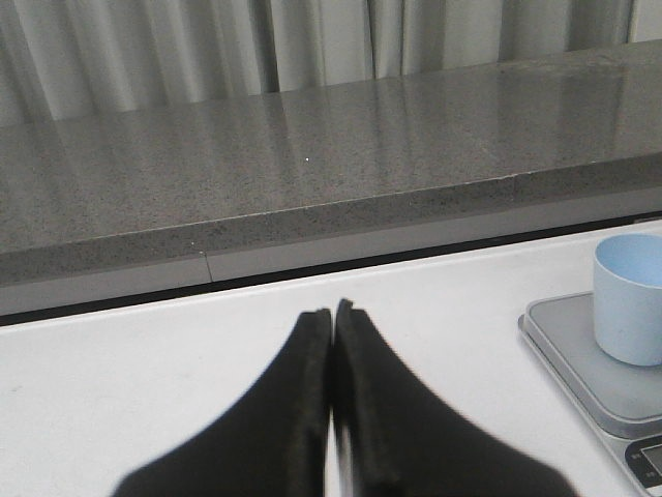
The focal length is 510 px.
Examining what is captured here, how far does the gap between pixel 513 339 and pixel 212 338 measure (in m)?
0.306

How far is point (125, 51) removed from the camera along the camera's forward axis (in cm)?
107.5

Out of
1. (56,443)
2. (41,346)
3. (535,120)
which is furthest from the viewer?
(535,120)

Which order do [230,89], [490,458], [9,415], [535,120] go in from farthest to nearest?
[230,89] → [535,120] → [9,415] → [490,458]

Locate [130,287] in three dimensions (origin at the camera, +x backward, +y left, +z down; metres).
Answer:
(-0.602, 0.237, 0.073)

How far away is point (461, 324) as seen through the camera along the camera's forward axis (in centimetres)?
51.8

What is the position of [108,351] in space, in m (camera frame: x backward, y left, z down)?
(-0.538, 0.236, 0.132)

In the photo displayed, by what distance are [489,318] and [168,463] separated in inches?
19.66

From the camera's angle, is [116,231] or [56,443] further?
[116,231]

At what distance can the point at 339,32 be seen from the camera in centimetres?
110.5

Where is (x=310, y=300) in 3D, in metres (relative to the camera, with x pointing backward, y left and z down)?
(-0.579, 0.024, 0.086)

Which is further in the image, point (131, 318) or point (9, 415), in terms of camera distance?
point (131, 318)

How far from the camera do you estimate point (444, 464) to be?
2.43 inches

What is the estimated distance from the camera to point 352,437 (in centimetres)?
8.1

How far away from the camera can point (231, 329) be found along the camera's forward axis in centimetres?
54.9

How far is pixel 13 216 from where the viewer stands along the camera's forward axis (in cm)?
64.6

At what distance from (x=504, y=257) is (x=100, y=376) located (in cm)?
46.7

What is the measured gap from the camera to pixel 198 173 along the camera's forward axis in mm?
717

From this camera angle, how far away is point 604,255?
0.398 m

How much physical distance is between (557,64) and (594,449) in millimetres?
905

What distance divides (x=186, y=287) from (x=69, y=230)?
147 millimetres

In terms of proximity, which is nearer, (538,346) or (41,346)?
(538,346)

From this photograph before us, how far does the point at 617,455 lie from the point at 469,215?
12.34 inches
